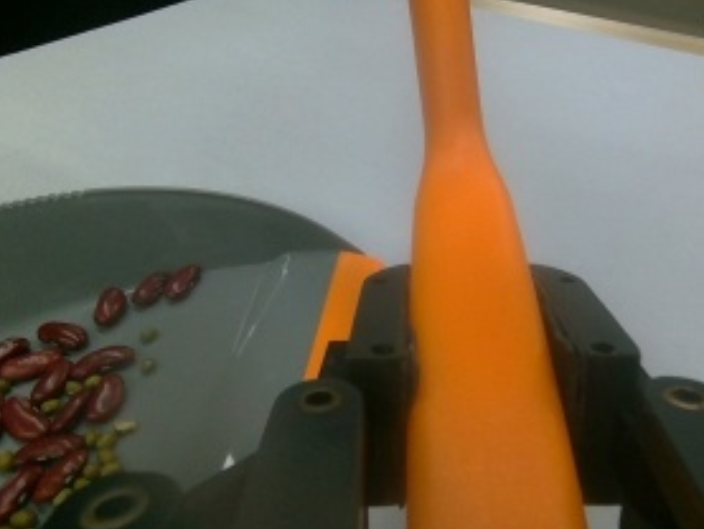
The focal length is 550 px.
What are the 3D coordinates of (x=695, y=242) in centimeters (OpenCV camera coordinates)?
(13.0, -0.8, 19.6)

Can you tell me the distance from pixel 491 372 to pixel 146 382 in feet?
0.404

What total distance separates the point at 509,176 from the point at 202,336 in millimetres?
144

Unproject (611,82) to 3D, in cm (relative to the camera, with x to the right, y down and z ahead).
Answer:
(14.9, -10.5, 30.5)

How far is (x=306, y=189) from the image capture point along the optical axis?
0.244 meters

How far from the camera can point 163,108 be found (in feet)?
1.036

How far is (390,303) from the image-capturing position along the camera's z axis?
3.70 inches

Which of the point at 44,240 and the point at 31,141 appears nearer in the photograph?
the point at 44,240

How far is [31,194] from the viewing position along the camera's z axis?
0.841 ft

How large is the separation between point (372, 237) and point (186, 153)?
0.371ft

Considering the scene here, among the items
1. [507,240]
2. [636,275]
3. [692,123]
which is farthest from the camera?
[692,123]

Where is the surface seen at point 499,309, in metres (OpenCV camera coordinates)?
(0.024, 0.007, 0.089)

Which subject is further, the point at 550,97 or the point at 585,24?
the point at 585,24

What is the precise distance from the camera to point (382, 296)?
98 mm

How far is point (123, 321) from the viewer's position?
0.628 ft

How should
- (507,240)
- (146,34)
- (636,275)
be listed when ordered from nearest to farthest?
(507,240) → (636,275) → (146,34)

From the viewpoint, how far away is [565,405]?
0.250ft

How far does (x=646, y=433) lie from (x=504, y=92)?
0.272 meters

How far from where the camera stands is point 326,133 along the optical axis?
281 mm

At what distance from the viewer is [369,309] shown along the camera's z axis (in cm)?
9.3

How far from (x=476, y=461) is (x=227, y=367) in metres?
0.115

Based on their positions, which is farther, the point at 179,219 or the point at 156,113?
the point at 156,113

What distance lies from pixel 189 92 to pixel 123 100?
0.035m
